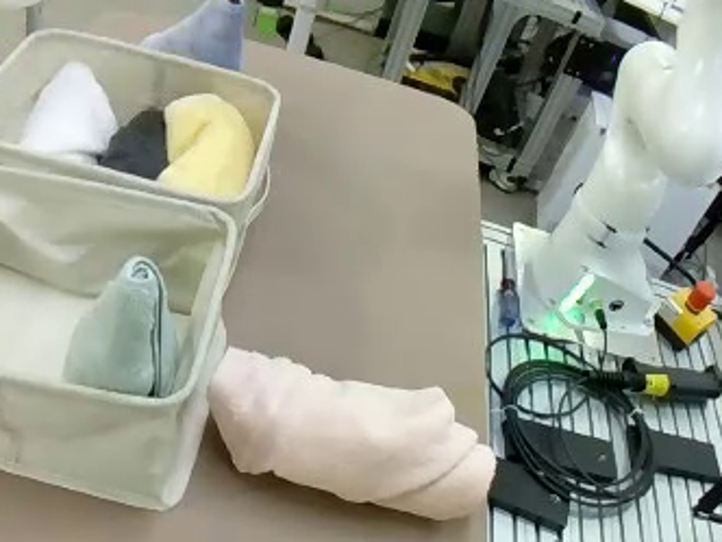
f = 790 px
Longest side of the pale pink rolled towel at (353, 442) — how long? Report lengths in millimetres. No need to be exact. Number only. 235
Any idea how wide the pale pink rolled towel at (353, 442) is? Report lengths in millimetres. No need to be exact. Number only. 96
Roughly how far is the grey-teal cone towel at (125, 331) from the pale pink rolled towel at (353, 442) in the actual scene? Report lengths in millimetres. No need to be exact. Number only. 201
